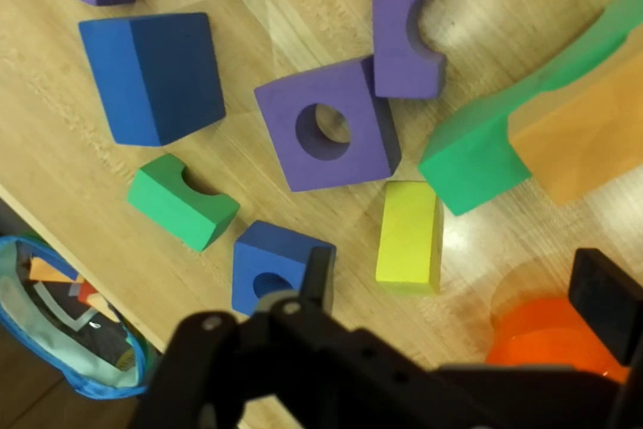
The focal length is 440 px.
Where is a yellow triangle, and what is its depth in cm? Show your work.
Pixel: (409, 232)
Edge pixels: (406, 294), (413, 181)
Size in the image = sqrt((413 - 406)**2 + (294 - 181)**2) = 113 px
Physical size ~ 8.3 cm
Depth = focal length * physical size / size in the image = 440 * 8.3 / 113 = 32.3 cm
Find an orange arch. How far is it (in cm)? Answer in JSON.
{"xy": [633, 106], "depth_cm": 15.7}
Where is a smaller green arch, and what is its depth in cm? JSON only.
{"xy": [184, 202], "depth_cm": 34.6}
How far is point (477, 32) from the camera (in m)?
0.27
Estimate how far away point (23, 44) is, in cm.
36.2
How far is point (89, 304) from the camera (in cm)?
64.4
